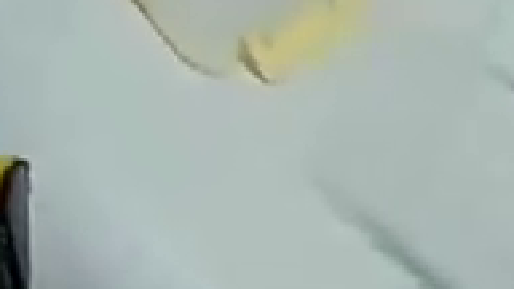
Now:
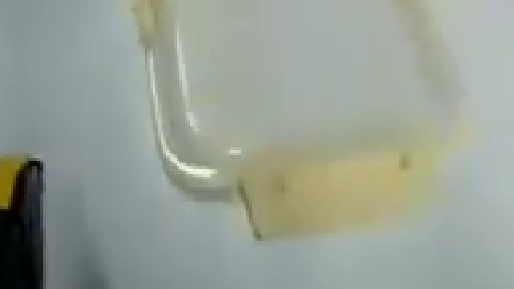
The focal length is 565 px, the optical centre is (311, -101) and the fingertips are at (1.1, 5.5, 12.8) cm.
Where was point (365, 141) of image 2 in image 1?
[303, 3]
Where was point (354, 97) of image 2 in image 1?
out of view
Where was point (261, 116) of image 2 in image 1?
[230, 16]
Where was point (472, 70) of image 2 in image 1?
out of view
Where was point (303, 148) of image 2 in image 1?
[267, 20]
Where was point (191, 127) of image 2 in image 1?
[191, 36]
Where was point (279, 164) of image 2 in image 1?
[257, 34]
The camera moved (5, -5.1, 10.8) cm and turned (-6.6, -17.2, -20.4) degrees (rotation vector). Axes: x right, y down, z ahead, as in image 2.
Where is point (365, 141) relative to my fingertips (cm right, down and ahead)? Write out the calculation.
In image 1: (303, 3)
Lens distortion: too large to triangulate
Depth ≈ 18.3 cm
Right of the camera ≈ 1.9 cm
Down from the camera ≈ 8.4 cm
From the fingertips = (right, down, depth) − fingertips = (1.9, 8.4, 18.3) − (1.1, 5.5, 12.8) = (0.8, 2.9, 5.5) cm
Is that point where the fingertips would close? no
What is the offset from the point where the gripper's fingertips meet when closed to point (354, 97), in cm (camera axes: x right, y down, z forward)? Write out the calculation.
In image 1: out of view, so can't triangulate
Depth ≈ 19.6 cm
Right of the camera ≈ 1.6 cm
Down from the camera ≈ 7.2 cm
From the fingertips = (right, down, depth) − fingertips = (1.6, 7.2, 19.6) − (1.1, 5.5, 12.8) = (0.5, 1.7, 6.8) cm
Is that point where the fingertips would close? no
